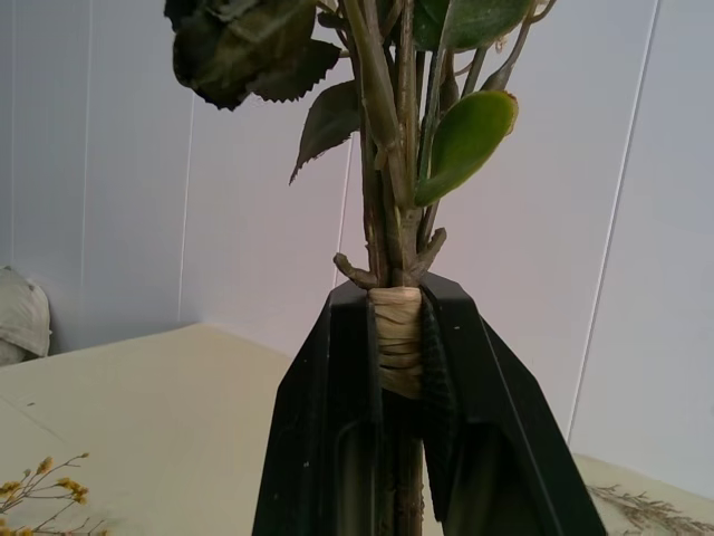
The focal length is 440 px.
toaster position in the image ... Not in the image.
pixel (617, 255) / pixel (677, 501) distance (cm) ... 29
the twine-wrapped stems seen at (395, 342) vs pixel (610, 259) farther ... pixel (610, 259)
